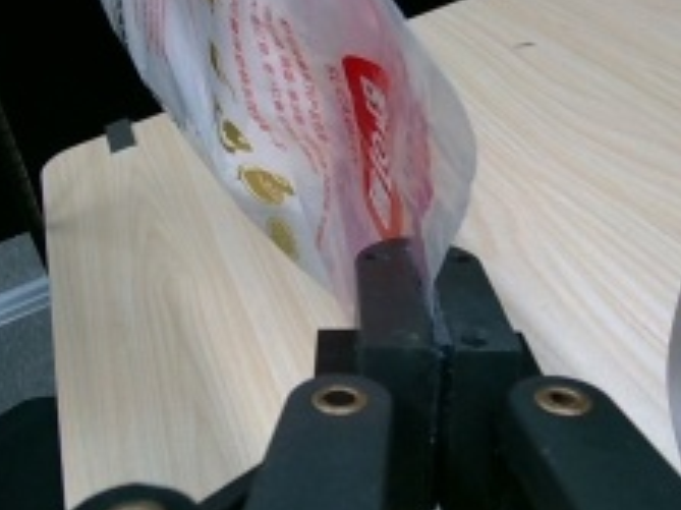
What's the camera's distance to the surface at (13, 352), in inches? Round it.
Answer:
Looks like 50 in.
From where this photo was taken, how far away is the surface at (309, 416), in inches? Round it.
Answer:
3 in from the camera.
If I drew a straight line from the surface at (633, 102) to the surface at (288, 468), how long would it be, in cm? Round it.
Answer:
Straight line: 43 cm.
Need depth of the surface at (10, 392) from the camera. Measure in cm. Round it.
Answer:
Somewhere near 120 cm.
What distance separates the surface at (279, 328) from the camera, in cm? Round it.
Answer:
That's 35 cm.
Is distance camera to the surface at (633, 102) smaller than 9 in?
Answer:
no
